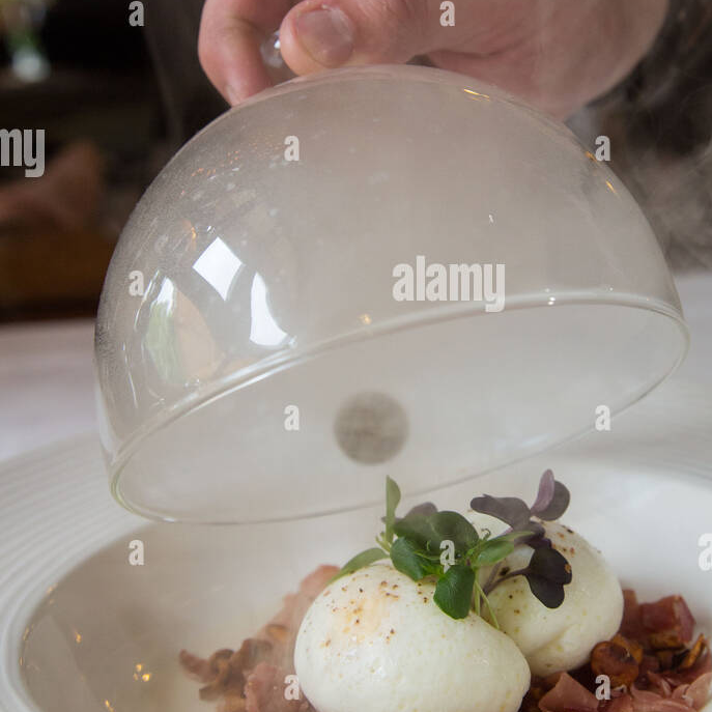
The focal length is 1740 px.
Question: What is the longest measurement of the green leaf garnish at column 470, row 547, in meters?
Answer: That's around 0.056 meters.

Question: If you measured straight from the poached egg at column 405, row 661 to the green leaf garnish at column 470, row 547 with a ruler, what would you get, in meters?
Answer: Somewhere around 0.034 meters.

